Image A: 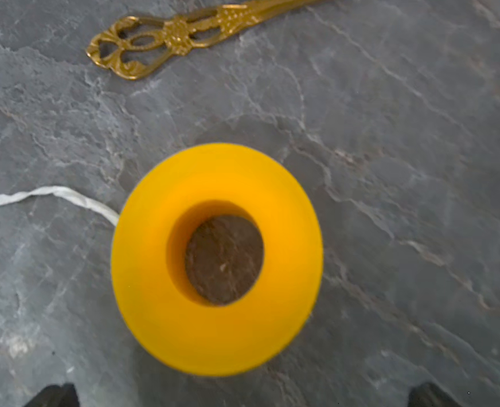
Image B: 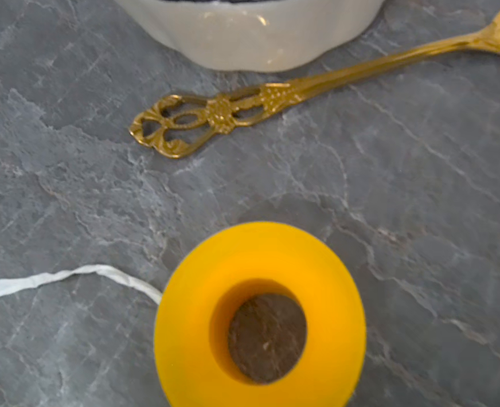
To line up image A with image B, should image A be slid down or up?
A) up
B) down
B) down

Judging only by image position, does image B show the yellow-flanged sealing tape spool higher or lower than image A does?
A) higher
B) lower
B) lower

